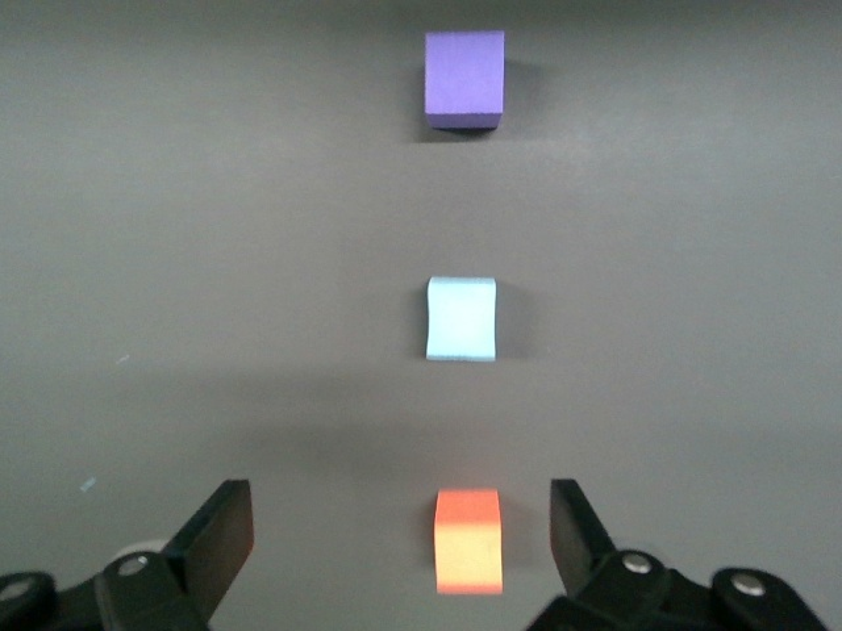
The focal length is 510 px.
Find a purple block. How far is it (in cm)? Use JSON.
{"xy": [463, 79], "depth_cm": 40.1}
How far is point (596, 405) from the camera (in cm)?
49.2
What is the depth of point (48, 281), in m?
0.519
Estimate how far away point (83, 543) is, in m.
0.565
